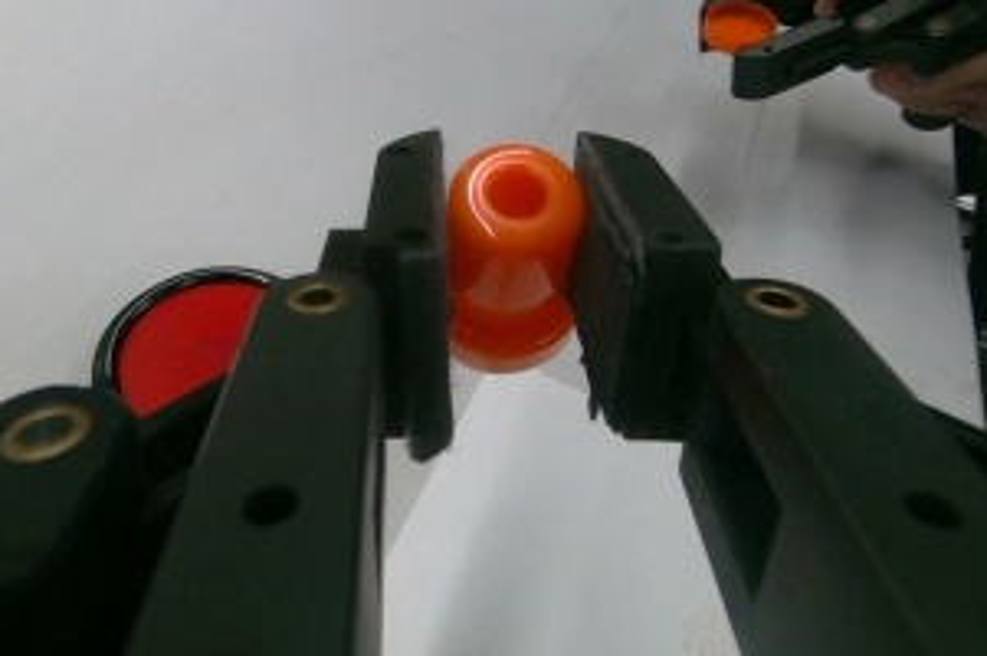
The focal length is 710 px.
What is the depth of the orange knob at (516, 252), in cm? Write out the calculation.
True size ≈ 3.2 cm
Opposite edges: (516, 145), (516, 369)
Size in pixels = 369 − 145 = 224 px
Distance = focal length × true size / size in pixels = 710 × 3.2 / 224 = 10.1 cm
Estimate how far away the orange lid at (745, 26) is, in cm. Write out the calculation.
True size ≈ 2.7 cm
Opposite edges: (703, 26), (775, 26)
Size in pixels = 775 − 703 = 72 px
Distance = focal length × true size / size in pixels = 710 × 2.7 / 72 = 26.6 cm
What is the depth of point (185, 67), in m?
0.309
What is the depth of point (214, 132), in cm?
28.5
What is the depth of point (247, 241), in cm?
25.1
